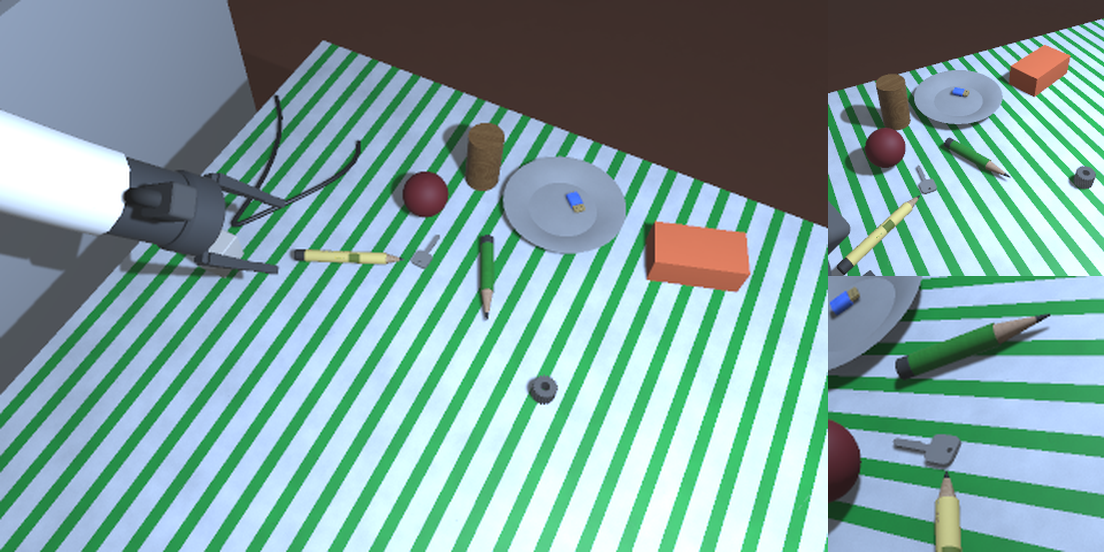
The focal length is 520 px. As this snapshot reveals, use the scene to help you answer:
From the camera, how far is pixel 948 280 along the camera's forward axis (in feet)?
1.441

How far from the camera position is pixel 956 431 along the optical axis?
1.112ft

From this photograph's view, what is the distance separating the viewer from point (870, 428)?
1.235 ft

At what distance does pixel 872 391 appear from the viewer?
0.400 meters

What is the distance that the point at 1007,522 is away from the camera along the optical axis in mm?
284
